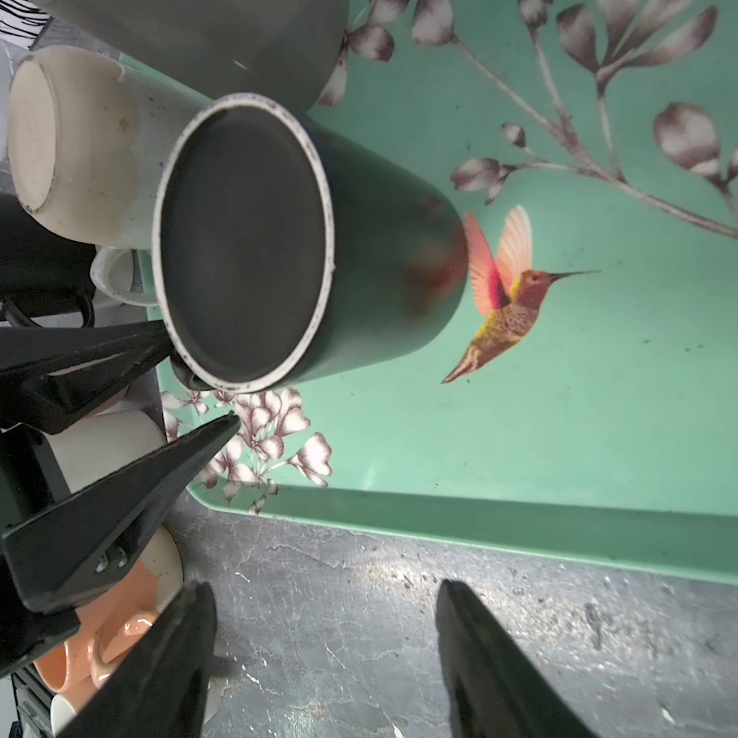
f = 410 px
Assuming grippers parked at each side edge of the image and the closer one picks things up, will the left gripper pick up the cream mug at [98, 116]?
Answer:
yes
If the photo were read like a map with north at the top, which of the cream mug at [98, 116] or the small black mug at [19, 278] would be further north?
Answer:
the cream mug
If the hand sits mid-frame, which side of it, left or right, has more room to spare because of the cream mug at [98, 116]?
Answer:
right
